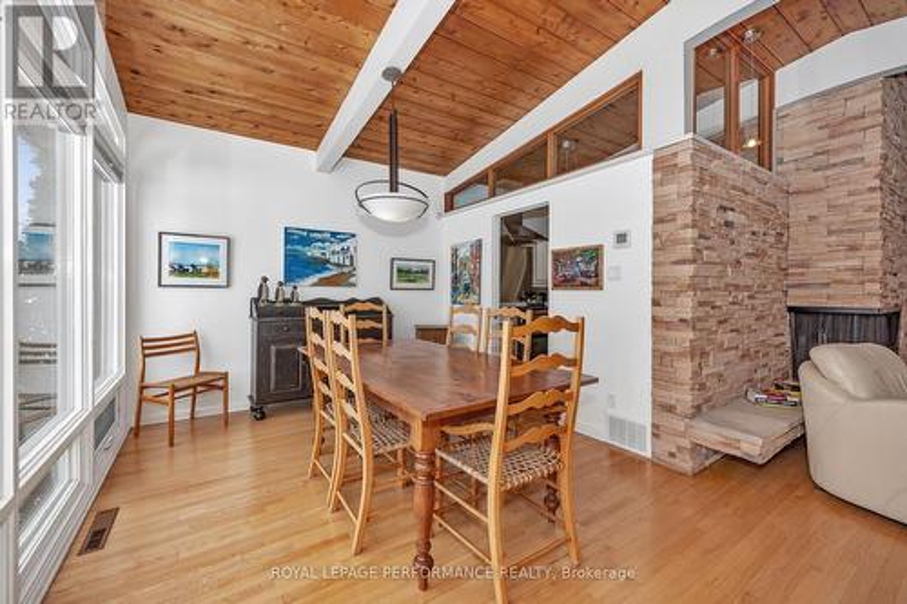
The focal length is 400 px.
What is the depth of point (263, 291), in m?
3.914
